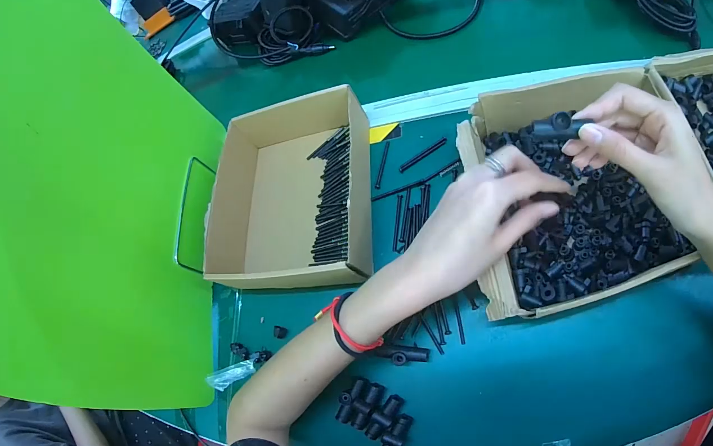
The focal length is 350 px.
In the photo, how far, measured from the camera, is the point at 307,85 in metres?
0.626

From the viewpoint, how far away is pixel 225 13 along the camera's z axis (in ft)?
1.940

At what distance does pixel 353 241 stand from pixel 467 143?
142mm

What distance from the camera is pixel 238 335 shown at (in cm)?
38.9

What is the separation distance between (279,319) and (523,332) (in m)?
0.256

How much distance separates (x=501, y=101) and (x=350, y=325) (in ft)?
0.816

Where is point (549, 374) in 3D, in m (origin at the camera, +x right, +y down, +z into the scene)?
(0.182, 0.154, 0.275)

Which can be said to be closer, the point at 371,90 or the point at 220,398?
the point at 220,398

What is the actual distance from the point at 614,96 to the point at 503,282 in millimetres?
164

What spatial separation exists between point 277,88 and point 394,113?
348mm

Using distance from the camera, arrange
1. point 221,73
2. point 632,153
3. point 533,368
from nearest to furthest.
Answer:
1. point 632,153
2. point 533,368
3. point 221,73

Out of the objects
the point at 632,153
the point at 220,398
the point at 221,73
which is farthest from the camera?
the point at 221,73

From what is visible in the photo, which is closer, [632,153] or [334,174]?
[632,153]

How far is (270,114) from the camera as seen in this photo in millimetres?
459

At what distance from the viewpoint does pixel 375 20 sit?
0.532 meters

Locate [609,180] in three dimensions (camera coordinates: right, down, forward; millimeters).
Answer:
(253, -37, 276)

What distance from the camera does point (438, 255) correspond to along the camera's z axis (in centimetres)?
23.5

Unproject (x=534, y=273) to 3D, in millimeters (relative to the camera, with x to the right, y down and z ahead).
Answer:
(155, 48, 274)

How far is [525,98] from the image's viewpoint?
0.290m

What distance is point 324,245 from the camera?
1.262 feet

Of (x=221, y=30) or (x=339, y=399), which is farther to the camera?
(x=221, y=30)

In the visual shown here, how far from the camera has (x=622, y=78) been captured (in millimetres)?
252

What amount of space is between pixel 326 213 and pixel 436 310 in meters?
0.166
